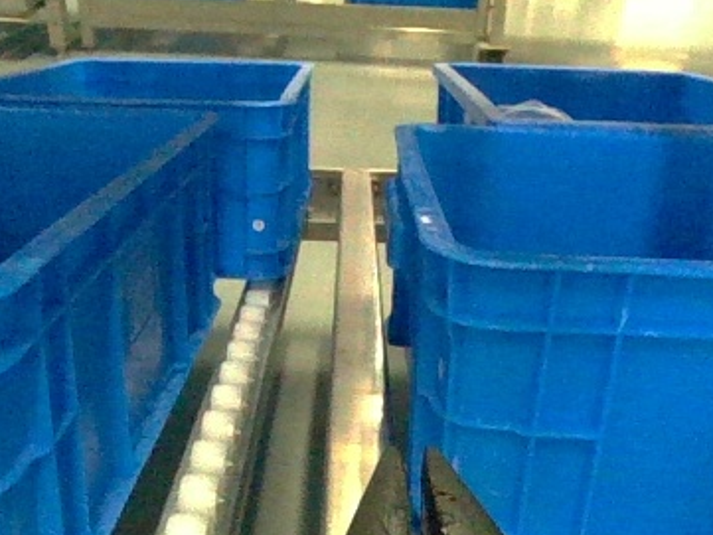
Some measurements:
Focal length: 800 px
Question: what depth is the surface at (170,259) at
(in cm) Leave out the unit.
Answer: 52.7

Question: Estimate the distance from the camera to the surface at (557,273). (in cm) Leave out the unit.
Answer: 30.6

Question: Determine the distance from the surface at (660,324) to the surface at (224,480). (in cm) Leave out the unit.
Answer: 27.1

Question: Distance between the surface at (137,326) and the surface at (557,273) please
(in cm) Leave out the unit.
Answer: 25.3

